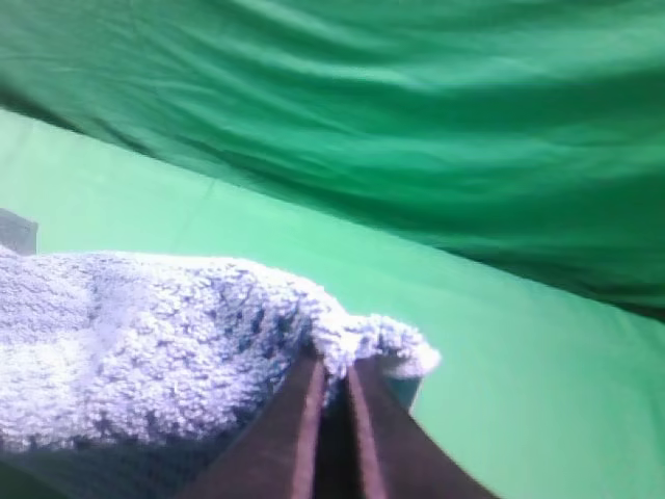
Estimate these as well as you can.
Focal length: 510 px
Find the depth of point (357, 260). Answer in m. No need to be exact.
0.53
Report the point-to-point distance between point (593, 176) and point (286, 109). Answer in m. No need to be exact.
0.29
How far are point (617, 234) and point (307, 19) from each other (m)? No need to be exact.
0.34
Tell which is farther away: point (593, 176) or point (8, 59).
point (8, 59)
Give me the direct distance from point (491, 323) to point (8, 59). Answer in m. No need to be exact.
0.61
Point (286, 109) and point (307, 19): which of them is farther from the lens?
point (286, 109)
